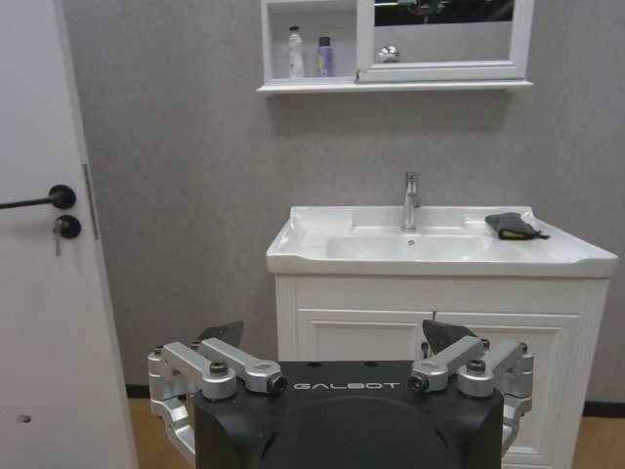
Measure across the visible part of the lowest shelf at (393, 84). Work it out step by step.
True size ~ 76.5 cm
Edge pixels: (261, 87), (529, 81)
Size in pixels = sqrt((529 - 261)**2 + (87 - 81)**2) = 268 px
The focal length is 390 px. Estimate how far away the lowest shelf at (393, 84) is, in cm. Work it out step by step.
Distance = focal length * true size / size in pixels = 390 * 76.5 / 268 = 111.3 cm
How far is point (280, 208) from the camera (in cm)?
134.3
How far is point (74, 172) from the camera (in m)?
0.802
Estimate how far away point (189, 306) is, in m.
1.473
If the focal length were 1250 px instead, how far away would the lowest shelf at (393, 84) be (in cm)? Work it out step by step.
Distance = focal length * true size / size in pixels = 1250 * 76.5 / 268 = 356.8 cm
